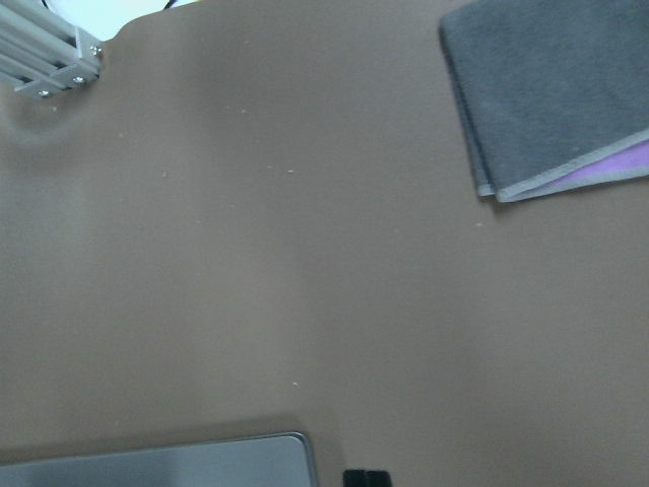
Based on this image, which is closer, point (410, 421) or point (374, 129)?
point (410, 421)

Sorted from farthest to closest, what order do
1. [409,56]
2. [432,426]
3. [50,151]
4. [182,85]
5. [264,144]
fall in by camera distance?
[50,151] → [182,85] → [264,144] → [409,56] → [432,426]

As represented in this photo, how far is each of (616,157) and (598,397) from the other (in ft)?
0.442

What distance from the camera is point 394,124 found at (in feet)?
1.003

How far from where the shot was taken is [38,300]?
37.6cm

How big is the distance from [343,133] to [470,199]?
94mm

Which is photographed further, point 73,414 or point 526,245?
point 73,414

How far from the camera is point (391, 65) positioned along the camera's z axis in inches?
12.18

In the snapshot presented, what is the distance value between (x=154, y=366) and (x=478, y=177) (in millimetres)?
260

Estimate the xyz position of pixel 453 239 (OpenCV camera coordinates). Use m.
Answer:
(0.079, -0.001, 0.290)

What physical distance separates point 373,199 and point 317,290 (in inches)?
2.79

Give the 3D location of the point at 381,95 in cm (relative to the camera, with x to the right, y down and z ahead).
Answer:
(3.7, -9.6, 31.0)

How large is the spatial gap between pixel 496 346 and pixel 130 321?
0.846 ft

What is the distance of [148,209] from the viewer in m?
0.354

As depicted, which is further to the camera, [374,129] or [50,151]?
[50,151]

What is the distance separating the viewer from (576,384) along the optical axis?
266 millimetres

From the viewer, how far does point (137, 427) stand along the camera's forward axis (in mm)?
342

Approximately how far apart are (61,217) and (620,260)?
395 mm

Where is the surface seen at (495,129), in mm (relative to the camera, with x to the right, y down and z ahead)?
(102, -68, 282)

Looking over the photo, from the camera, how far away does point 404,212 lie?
0.984ft

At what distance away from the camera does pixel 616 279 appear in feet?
0.868

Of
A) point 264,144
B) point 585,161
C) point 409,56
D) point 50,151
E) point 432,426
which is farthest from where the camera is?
point 50,151

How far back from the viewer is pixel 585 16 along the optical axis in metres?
0.274
